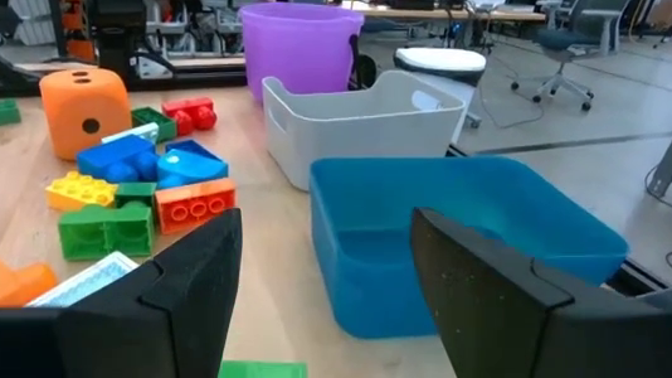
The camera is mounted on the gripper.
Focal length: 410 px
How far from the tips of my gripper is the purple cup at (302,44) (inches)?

17.5

